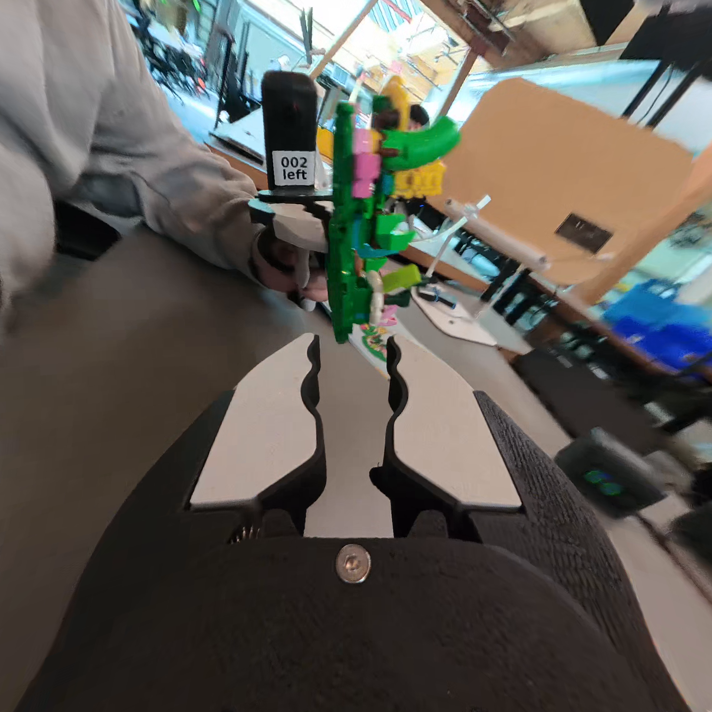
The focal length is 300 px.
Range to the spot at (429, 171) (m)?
It's 0.153 m away.

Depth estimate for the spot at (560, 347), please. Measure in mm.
The spot at (560, 347) sits about 596 mm away.

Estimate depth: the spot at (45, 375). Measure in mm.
166 mm.

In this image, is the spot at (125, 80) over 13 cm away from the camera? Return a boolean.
true

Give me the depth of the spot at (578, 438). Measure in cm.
That's 34.5 cm.

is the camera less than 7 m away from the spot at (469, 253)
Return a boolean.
true

